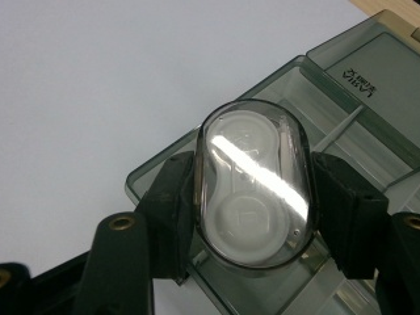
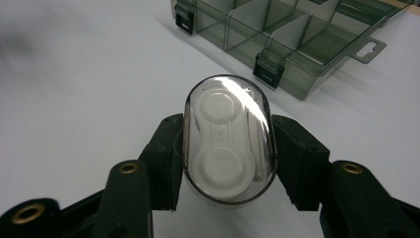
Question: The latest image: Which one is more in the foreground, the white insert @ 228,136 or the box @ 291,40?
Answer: white insert

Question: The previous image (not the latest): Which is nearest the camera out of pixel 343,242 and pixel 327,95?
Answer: pixel 343,242

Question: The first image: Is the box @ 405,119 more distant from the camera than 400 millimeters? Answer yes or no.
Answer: no

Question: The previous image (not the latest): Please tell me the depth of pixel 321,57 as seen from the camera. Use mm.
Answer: 192

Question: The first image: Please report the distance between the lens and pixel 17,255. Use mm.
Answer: 155

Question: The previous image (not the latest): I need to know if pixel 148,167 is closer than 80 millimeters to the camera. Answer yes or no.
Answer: no

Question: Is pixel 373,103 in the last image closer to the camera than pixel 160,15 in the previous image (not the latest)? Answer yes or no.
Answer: yes

